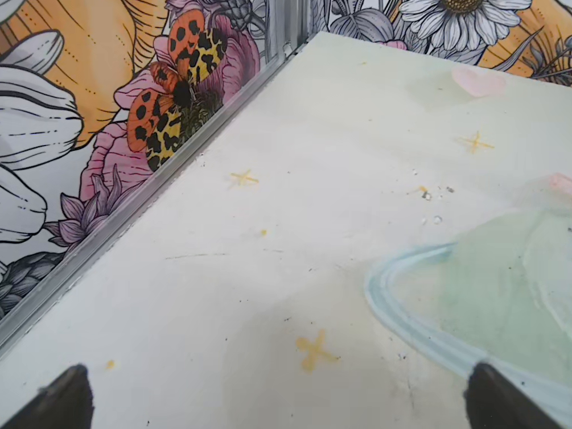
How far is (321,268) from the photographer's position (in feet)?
0.829

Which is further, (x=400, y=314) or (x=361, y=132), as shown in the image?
(x=361, y=132)

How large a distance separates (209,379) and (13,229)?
0.170 meters

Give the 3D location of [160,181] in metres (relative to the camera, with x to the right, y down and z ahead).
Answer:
(-0.121, -0.031, 0.366)

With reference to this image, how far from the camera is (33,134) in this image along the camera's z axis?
250mm

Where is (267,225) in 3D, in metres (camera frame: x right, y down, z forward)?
(-0.014, 0.006, 0.275)

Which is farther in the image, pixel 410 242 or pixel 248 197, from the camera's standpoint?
pixel 248 197

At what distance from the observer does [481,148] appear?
31.9cm

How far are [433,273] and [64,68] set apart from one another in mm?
275

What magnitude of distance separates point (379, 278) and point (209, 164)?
6.22 inches

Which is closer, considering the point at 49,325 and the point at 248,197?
the point at 49,325

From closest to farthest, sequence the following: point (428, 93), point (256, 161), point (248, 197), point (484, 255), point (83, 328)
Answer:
point (83, 328), point (484, 255), point (248, 197), point (256, 161), point (428, 93)

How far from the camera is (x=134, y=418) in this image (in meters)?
0.202

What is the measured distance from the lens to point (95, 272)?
0.827 ft

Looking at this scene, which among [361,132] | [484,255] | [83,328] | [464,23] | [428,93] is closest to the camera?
[83,328]

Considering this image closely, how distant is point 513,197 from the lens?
286 millimetres

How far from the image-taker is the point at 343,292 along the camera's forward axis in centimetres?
24.2

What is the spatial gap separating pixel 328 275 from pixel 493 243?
114mm

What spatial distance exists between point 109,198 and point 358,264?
218mm

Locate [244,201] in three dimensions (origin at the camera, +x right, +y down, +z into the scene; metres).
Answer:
(-0.032, -0.011, 0.289)

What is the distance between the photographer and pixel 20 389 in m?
0.210

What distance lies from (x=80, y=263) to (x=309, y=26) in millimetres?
373

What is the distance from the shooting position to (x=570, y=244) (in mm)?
260
